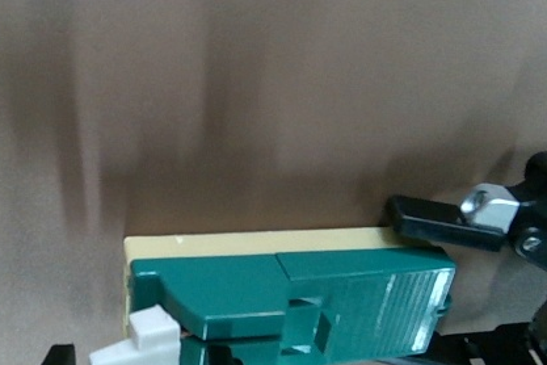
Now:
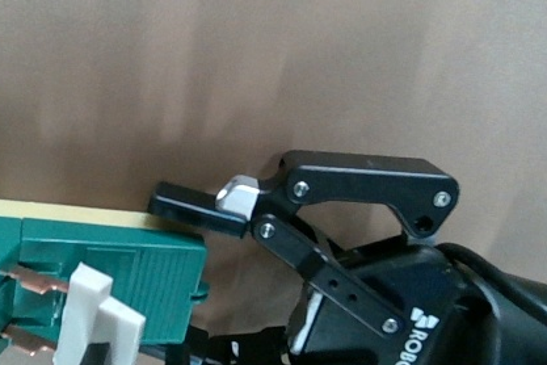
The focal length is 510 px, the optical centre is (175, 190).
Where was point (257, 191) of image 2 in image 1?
[517, 203]
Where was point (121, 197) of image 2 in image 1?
[351, 213]
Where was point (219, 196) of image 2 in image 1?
[465, 208]
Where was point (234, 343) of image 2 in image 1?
[468, 342]
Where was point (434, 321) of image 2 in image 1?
out of view
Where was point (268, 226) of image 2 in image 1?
[533, 240]
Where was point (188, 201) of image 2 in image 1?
[436, 218]
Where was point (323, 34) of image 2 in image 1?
out of view
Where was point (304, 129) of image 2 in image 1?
[537, 122]
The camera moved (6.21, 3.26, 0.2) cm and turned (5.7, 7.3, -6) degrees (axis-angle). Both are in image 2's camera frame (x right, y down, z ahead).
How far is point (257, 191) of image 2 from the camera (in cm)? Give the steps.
Match in image 1: (517, 203)
Lens distortion: small
Without the rotation = (517, 203) rotated by (-5.7, -7.3, 6) degrees = (427, 282)
Disparity in x = 427 - 257 = 170 px
Pixels from centre = 427 - 175 = 252 px
Depth = (focal length * move right - pixels from centre * move ahead) / disparity = (510 * 6.21 - 252 * 0.2) / 170 = (3167.1 - 50.4) / 170 = 3116.7 / 170 = 18.3 cm
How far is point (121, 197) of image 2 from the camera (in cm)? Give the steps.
Match in image 1: (351, 213)
Lens distortion: small
Without the rotation = (351, 213) rotated by (-5.7, -7.3, 6) degrees = (277, 277)
Disparity in x = 277 - 121 = 156 px
Pixels from centre = 277 - 175 = 102 px
Depth = (focal length * move right - pixels from centre * move ahead) / disparity = (510 * 6.21 - 102 * 0.2) / 156 = (3167.1 - 20.4) / 156 = 3146.7 / 156 = 20.2 cm
